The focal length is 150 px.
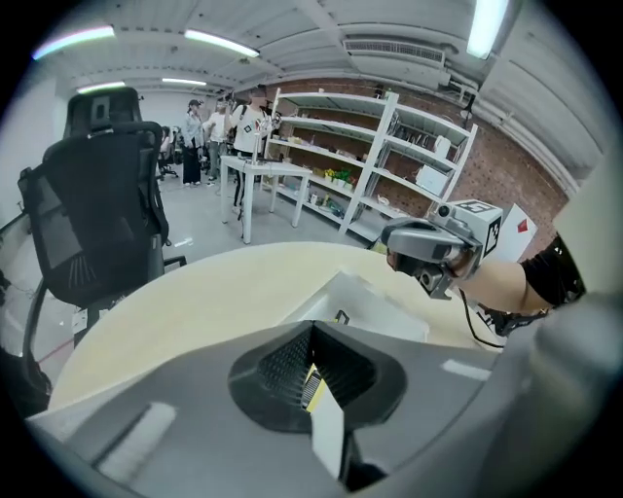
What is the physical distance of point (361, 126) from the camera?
76.10 inches

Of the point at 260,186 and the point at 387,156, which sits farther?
the point at 260,186

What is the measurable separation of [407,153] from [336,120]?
1.38m

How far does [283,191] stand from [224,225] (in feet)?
4.92

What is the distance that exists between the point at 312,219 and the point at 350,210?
64.2cm

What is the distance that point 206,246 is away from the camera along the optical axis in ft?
4.14

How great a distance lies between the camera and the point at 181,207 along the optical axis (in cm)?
167.7

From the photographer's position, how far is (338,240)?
2.02 m

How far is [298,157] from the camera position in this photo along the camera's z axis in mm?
2717

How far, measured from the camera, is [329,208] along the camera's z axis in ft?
7.85

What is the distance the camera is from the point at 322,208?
236.4 cm

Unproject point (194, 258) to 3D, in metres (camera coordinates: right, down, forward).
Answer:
(-1.027, 0.096, 1.109)

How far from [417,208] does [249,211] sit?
229.1 centimetres

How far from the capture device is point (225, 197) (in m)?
1.45

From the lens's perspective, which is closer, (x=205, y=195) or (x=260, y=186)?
(x=205, y=195)

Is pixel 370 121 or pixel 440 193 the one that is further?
pixel 370 121

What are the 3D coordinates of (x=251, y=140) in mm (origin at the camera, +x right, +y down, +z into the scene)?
(-667, -1231, 1403)
